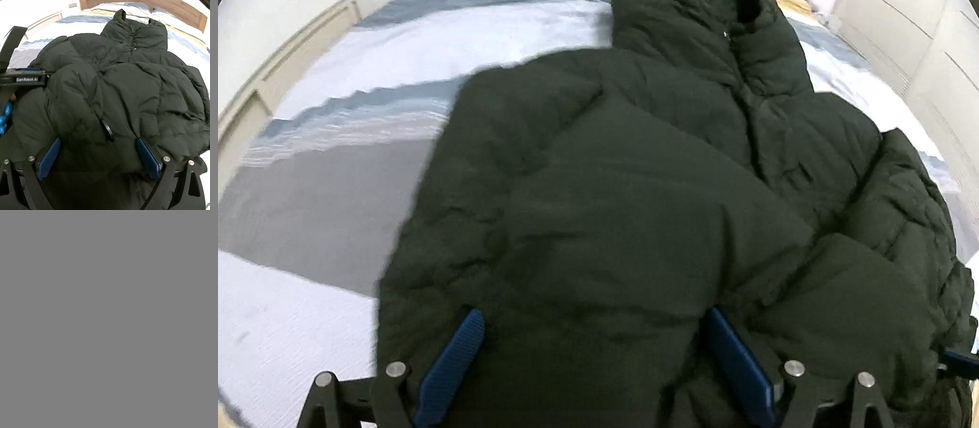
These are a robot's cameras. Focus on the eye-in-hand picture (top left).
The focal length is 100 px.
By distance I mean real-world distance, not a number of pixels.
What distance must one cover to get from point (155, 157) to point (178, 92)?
0.104 metres

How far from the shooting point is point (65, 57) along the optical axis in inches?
6.34

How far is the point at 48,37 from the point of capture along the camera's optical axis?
0.436m

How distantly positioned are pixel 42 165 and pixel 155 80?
0.538 feet

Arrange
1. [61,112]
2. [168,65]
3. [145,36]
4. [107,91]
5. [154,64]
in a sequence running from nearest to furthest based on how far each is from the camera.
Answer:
[61,112]
[107,91]
[154,64]
[168,65]
[145,36]

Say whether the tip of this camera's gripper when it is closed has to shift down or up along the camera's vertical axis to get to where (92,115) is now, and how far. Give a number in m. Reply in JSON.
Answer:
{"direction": "up", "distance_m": 0.031}

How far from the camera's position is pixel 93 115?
4.30 inches

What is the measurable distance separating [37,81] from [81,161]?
0.130m

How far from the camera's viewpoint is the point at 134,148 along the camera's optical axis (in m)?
0.101

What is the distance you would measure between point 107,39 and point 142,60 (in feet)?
0.449

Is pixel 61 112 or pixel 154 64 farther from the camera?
pixel 154 64

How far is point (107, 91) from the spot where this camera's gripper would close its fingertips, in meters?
0.061

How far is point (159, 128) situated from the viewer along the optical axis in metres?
0.106

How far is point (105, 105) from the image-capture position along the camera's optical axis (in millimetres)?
119

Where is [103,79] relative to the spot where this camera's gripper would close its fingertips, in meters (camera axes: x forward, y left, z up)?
(0.011, -0.005, 0.078)

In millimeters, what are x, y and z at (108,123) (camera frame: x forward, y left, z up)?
(110, -4, -21)

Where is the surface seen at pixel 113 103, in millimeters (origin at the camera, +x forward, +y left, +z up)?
(119, -10, 2)

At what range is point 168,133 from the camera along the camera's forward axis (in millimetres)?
99

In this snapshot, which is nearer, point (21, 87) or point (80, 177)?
point (80, 177)

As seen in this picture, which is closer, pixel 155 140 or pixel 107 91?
pixel 155 140

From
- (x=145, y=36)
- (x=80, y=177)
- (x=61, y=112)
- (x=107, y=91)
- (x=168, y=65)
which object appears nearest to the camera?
(x=80, y=177)

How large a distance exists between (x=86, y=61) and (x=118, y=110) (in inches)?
7.07

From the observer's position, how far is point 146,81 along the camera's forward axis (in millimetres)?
130

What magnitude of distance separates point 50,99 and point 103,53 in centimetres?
19.2

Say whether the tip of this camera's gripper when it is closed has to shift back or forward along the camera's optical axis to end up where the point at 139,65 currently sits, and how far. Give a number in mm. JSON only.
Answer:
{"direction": "forward", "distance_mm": 23}

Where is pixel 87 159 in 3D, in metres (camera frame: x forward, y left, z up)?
(0.092, 0.018, -0.056)

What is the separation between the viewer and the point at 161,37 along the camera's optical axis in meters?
0.252
